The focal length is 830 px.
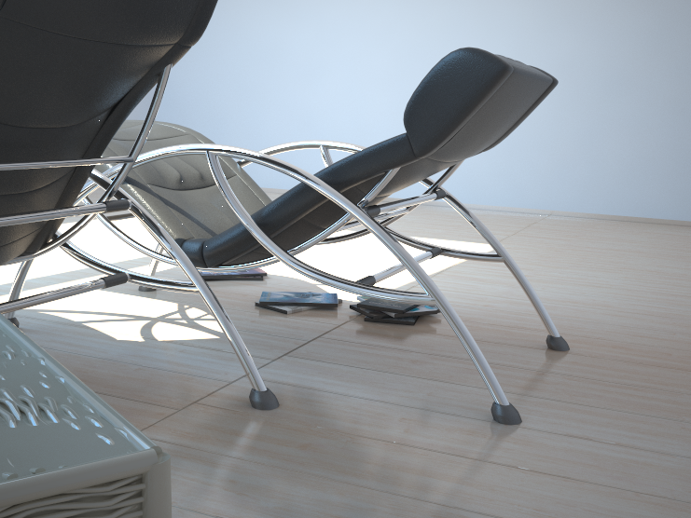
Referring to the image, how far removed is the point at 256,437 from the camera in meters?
1.99

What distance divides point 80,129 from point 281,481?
971 millimetres

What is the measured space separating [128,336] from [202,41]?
18.7 ft

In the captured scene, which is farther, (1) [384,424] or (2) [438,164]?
(2) [438,164]

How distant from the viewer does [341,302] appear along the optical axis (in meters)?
3.41

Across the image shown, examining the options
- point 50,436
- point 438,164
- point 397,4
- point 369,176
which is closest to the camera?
point 50,436

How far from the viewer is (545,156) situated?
678 cm

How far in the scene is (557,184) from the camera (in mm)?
6772

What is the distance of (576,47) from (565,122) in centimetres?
60

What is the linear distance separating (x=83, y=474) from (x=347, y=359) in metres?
2.05

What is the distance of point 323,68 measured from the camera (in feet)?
24.5

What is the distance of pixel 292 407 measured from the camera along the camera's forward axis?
220 cm

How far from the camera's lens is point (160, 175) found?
2779 mm

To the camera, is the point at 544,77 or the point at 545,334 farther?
the point at 545,334

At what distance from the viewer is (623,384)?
2.48 metres

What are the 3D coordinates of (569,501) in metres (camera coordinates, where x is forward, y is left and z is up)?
(1.71, -0.46, -0.50)

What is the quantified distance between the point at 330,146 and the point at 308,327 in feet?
2.21

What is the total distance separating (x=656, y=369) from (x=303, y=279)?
5.67 ft

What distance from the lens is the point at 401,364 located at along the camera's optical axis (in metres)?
2.60

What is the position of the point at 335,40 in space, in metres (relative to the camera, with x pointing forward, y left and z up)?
(7.39, 0.09, 1.97)

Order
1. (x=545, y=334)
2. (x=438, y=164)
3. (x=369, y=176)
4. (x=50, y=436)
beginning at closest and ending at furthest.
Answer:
1. (x=50, y=436)
2. (x=369, y=176)
3. (x=438, y=164)
4. (x=545, y=334)

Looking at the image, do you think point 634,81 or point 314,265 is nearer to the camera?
point 314,265

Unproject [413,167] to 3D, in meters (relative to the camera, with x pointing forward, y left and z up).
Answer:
(2.33, -0.19, 0.26)
